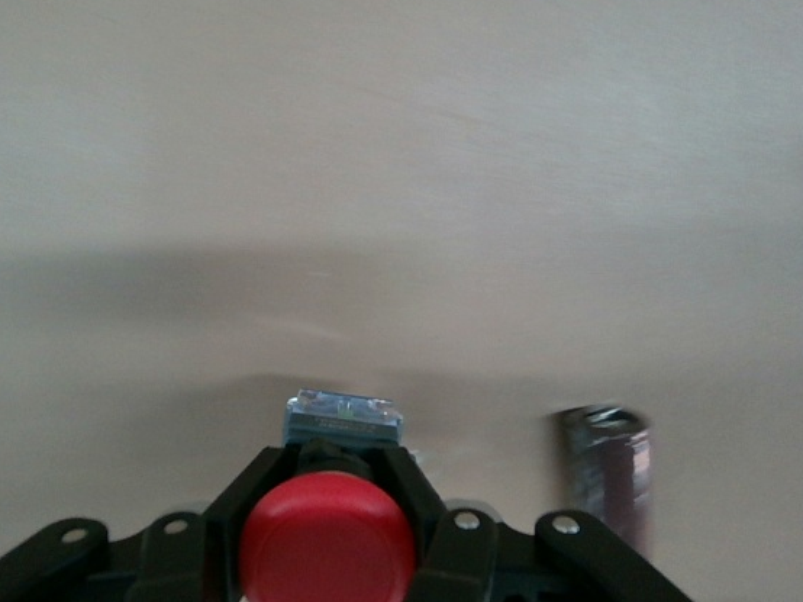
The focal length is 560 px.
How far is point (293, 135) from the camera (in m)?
0.235
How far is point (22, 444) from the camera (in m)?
0.249
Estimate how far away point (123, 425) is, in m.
0.249
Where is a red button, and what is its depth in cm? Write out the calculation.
Pixel: (326, 540)
Edges: (241, 538), (412, 538)
Span in the image = 412 - 241 = 171 px
True span: about 3.4 cm
Depth = focal length * true span / span in the image = 560 * 3.4 / 171 = 11.1 cm
